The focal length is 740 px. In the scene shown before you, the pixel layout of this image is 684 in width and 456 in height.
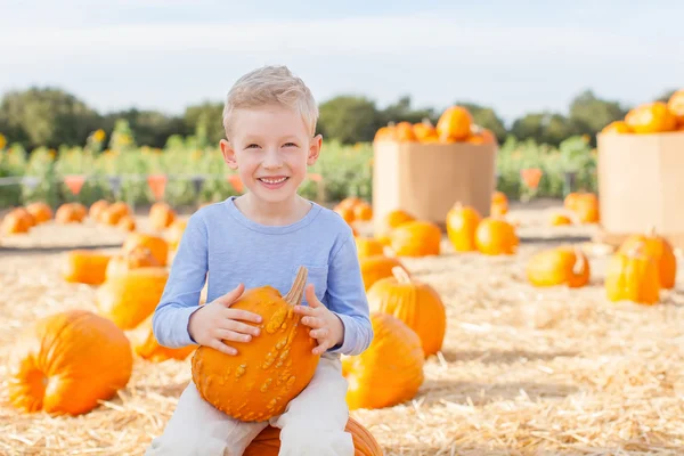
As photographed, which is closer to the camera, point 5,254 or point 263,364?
point 263,364

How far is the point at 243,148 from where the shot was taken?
7.09ft

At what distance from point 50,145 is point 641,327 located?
32.2 metres

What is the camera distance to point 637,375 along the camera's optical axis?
372cm

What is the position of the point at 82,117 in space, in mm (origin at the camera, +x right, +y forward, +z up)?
(-11857, 33656, 5030)

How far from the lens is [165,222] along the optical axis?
12133mm

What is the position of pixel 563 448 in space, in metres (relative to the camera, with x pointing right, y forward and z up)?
(0.90, 2.98, -0.89)

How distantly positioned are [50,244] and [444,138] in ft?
19.2

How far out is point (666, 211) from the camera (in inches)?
348

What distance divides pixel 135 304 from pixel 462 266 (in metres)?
3.87

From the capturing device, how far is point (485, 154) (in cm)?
1056

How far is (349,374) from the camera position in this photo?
3.54m

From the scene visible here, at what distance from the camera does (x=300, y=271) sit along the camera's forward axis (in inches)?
82.3

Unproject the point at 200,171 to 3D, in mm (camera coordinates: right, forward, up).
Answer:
(-3627, 18812, 1442)

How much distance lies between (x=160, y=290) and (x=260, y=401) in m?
3.20

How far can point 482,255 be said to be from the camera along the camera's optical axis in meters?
8.63

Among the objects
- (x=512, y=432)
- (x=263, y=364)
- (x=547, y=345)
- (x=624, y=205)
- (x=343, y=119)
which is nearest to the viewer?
(x=263, y=364)

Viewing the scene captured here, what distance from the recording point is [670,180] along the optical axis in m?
8.75

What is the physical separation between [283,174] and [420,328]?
93.9 inches

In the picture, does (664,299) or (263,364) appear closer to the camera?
(263,364)

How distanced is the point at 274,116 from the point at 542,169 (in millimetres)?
21855

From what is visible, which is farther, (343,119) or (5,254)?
(343,119)

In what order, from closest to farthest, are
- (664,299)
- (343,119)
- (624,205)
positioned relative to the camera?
(664,299) → (624,205) → (343,119)
